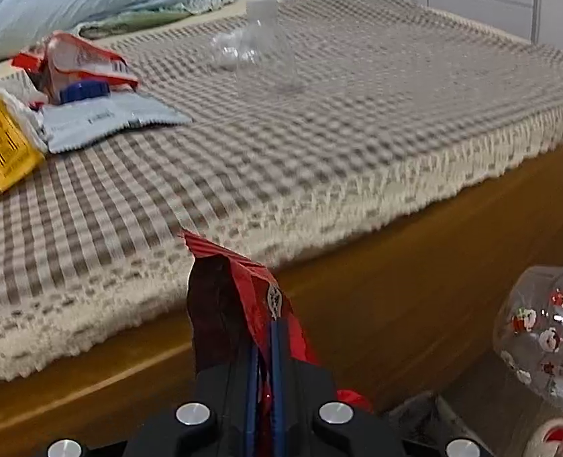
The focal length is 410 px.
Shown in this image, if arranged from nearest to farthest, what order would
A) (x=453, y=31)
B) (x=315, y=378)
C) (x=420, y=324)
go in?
1. (x=315, y=378)
2. (x=420, y=324)
3. (x=453, y=31)

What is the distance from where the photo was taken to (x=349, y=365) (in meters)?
0.282

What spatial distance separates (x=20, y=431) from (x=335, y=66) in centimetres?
49.5

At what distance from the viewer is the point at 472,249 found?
320 mm

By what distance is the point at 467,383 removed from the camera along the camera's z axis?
1.993 ft

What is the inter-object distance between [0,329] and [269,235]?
5.54 inches

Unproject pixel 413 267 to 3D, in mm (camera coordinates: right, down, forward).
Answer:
(90, 26, 270)

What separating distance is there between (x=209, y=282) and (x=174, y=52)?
610mm

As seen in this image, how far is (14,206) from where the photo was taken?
0.230m

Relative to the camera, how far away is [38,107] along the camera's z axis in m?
0.344

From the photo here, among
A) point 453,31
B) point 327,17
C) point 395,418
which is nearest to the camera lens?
point 395,418

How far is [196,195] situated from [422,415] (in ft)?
1.195

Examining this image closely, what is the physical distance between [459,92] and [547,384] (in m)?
0.313

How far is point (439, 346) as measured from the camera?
0.387 meters

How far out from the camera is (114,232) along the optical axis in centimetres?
20.0

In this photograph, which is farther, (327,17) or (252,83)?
(327,17)

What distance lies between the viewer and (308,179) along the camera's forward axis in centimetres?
23.6

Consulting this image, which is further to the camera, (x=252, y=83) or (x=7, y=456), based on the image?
(x=252, y=83)

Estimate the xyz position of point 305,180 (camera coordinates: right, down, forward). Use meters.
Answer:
(0.014, -0.027, 0.236)

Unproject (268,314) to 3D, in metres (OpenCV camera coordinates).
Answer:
(-0.004, 0.024, 0.115)

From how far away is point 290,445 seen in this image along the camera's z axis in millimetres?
73

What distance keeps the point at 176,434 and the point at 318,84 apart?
40.8cm

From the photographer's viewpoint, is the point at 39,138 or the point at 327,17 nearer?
the point at 39,138
